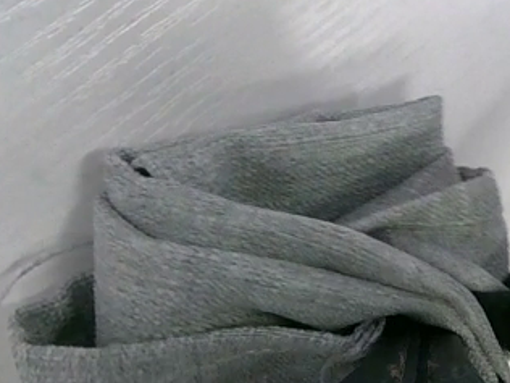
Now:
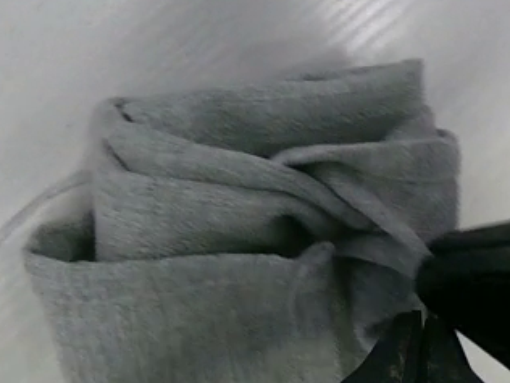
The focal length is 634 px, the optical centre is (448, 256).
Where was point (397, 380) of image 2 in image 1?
on the gripper
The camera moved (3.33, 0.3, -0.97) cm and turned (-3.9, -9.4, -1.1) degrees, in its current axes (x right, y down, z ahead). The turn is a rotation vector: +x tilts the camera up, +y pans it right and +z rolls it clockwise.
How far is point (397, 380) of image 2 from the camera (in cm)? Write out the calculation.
Same point in image 1: it moves with the camera, so can't triangulate
Depth ~ 10.0 cm
